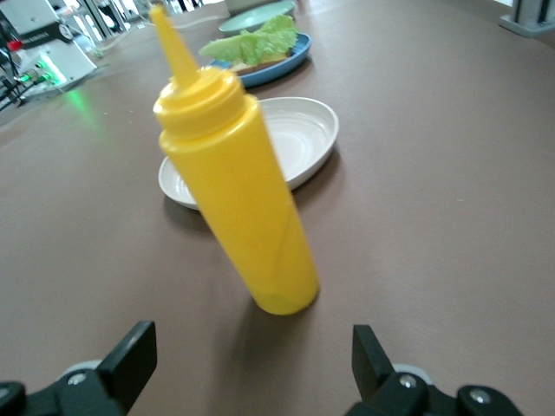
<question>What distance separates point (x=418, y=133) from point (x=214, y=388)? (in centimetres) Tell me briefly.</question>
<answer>The distance is about 28.6 cm.</answer>
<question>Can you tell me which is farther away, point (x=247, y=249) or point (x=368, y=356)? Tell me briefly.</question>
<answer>My answer is point (x=247, y=249).</answer>
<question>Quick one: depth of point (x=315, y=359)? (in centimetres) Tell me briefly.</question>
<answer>It's about 19.3 cm away.</answer>
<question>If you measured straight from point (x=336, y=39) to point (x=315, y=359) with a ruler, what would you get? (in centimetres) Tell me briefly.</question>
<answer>It comes to 58.6 cm.</answer>
